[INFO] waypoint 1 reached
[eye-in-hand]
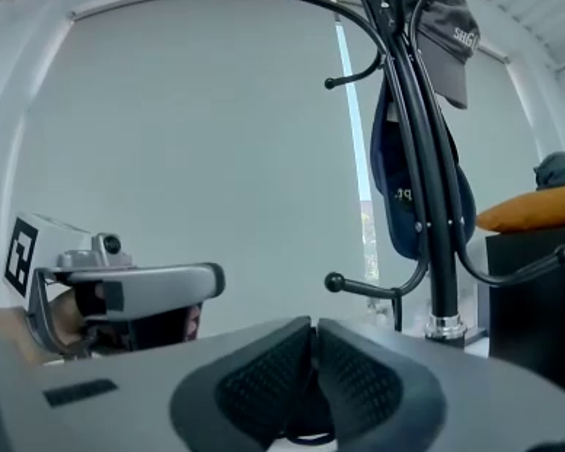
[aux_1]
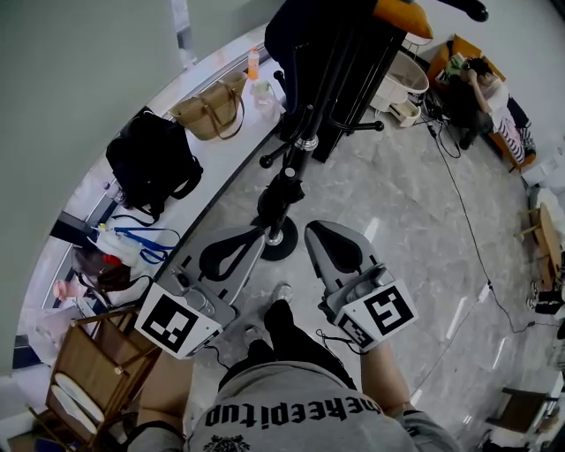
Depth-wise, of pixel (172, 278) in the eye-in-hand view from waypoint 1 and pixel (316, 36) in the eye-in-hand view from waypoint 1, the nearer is pixel (172, 278) in the eye-in-hand view from waypoint 1.
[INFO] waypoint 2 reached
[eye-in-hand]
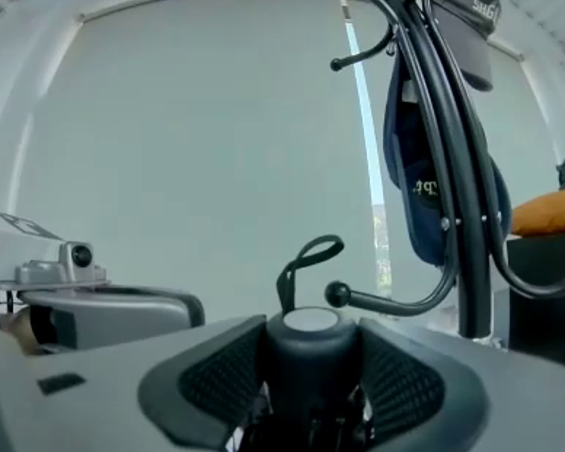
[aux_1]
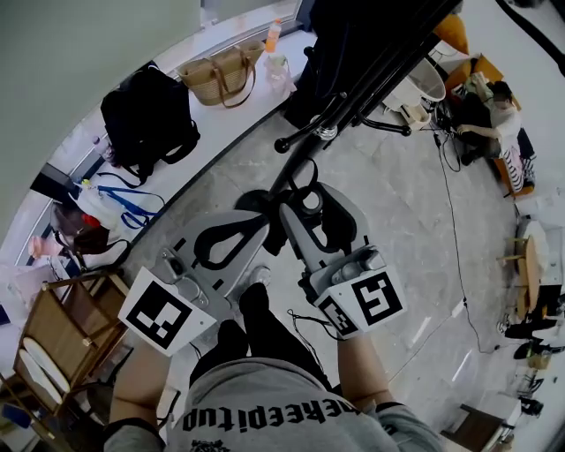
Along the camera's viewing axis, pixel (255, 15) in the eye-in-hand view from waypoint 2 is 89.2cm out.
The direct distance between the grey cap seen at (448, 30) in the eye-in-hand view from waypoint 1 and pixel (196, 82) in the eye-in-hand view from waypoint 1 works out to 97.1cm.
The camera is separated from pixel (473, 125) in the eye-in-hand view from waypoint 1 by 98.2cm.
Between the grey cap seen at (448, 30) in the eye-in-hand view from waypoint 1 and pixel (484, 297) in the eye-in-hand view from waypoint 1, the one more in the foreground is the grey cap seen at (448, 30) in the eye-in-hand view from waypoint 1.
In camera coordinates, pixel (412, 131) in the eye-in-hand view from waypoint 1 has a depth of 21.9cm.
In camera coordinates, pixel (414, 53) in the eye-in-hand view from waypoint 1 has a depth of 21.5cm.
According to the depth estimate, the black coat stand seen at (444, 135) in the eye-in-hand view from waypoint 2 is 16.0cm from the camera.
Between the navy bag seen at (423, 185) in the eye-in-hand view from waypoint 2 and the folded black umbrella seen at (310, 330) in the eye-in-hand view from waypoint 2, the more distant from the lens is the navy bag.
